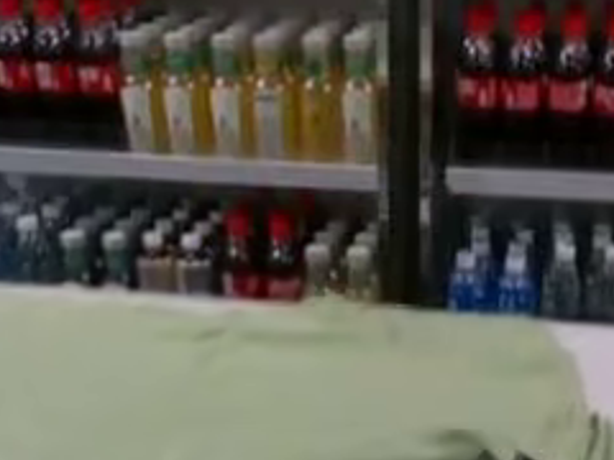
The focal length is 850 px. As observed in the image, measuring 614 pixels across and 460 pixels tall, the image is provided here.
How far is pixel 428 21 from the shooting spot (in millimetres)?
1223

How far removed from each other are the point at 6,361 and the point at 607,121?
977 mm

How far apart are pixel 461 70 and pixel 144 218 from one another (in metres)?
0.675

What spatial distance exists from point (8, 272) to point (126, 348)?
3.500ft

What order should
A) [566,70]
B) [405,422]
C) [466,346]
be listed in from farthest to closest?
[566,70] > [466,346] > [405,422]

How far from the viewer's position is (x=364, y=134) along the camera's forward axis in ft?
4.551

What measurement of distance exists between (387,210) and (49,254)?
2.129 feet

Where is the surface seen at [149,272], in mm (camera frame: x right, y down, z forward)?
(-259, 76, 1544)

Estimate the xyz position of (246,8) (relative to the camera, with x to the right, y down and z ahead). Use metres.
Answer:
(-0.102, -0.415, 1.697)

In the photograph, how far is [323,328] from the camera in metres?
0.639

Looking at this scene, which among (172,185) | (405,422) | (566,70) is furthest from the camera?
(172,185)

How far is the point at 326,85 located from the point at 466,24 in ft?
0.807

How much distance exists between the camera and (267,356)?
1.976 feet

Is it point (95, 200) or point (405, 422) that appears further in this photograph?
point (95, 200)

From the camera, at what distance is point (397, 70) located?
124.1 cm

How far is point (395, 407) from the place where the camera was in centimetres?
52.9

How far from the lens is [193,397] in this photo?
0.557 meters

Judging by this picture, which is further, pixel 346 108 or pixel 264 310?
pixel 346 108

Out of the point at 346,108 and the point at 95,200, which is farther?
the point at 95,200

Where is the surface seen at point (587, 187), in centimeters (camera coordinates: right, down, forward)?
(43.5, -6.8, 127.5)

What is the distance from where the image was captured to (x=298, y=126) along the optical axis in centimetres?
143.2

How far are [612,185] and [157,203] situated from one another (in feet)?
2.922

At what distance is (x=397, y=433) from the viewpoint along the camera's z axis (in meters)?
0.502
